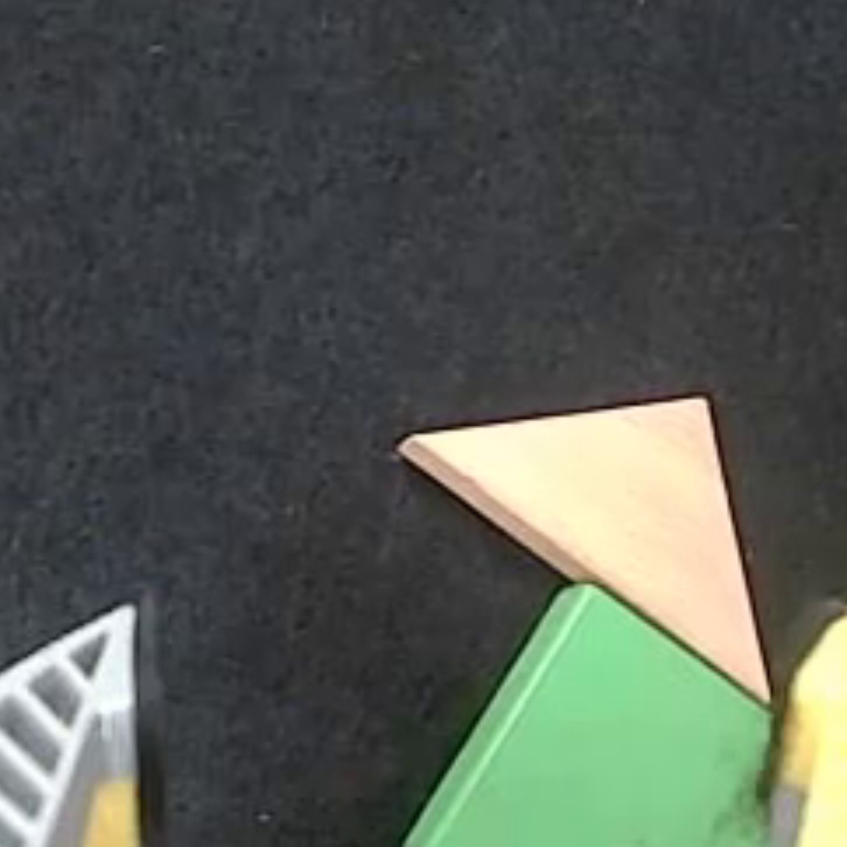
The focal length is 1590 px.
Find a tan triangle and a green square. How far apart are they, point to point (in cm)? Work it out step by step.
Tan triangle: pixel (596, 512), depth ≈ 17.8 cm
Green square: pixel (603, 803), depth ≈ 16.7 cm
Difference in the image plane ≈ 3.0 cm
Depth difference = 17.8 − 16.7 = 1.1 cm
Straight-line distance = √(difference in the image plane² + depth difference²) = √(3.0² + 1.1²) = 3.2 cm
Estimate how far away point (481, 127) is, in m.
0.186
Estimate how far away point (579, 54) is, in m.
0.189
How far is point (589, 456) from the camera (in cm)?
17.9
